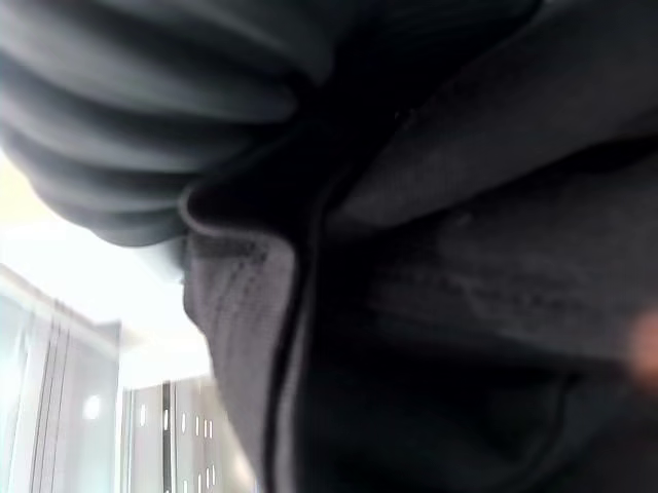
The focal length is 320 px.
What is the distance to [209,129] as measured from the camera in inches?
2.55

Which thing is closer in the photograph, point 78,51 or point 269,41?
point 269,41

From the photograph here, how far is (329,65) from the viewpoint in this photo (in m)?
0.07

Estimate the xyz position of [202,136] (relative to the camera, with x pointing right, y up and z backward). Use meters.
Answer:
(-0.023, 0.026, -0.064)

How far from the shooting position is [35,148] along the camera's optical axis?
72 mm

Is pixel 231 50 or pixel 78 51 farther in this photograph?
pixel 78 51

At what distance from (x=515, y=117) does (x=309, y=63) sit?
0.04 metres

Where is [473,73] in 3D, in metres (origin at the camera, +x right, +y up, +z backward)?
(0.031, 0.037, -0.062)

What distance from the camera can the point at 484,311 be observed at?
5.6 cm

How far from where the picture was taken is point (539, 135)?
0.06m

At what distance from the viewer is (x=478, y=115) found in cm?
6.1

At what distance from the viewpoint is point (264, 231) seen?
55 mm

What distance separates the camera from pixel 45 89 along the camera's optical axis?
2.60 inches

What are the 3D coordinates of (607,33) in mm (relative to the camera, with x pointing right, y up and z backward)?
(47, 38, -50)

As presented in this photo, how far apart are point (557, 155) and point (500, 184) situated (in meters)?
0.01

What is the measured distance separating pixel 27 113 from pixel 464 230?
3.53 inches

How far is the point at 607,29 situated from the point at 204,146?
7.3 centimetres

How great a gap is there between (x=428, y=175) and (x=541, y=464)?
0.179 feet

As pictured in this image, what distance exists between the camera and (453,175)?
0.06 m

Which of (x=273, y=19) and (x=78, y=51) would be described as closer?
(x=273, y=19)

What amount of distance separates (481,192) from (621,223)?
25 millimetres
